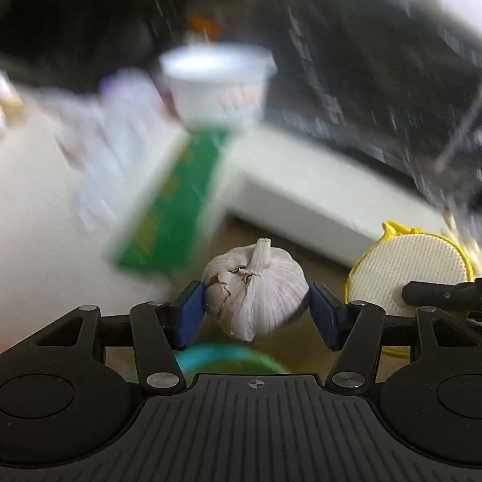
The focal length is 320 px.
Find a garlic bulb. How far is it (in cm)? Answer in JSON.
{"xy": [257, 288], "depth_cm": 13.6}
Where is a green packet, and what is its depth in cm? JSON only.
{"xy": [161, 243], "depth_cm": 20.8}
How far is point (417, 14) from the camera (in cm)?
30.4
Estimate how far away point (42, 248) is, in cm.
17.6
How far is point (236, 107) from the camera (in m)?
0.357
